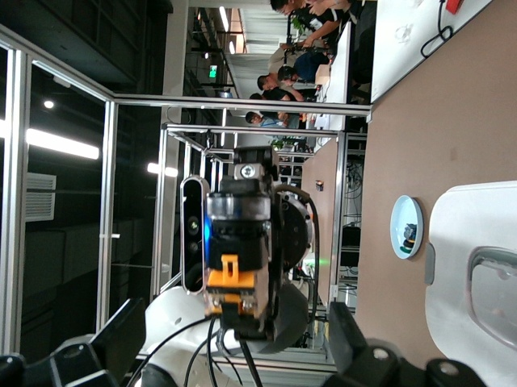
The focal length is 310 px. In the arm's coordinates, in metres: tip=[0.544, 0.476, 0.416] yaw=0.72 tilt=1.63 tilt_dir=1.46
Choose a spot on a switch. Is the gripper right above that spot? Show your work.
Switch: at (228, 284)
Spot straight below the gripper: (240, 308)
Error right in the picture ~ 0.008 m (as if seen from straight overhead; perspective puts the point's pixel left of the landing spot)
Error up in the picture ~ -0.009 m (as if seen from straight overhead; perspective puts the point's pixel above the landing spot)
Picture right, in the arm's axes = (cos(yaw), sin(yaw)) = (cos(0.72), sin(0.72)) = (0.752, 0.659)
Picture up, in the arm's axes = (-sin(yaw), cos(yaw)) = (-0.659, 0.752)
Move = error right * picture right + error up * picture up = 0.008 * (0.752, 0.659) + (-0.009) * (-0.659, 0.752) = (0.012, -0.001) m
New position = tip + move = (0.544, 0.476) + (0.012, -0.001) = (0.556, 0.475) m
Length of the move = sqrt(0.012**2 + (-0.001)**2) = 0.012 m
Lined up (within 0.02 m)? 0.012 < 0.02, so yes
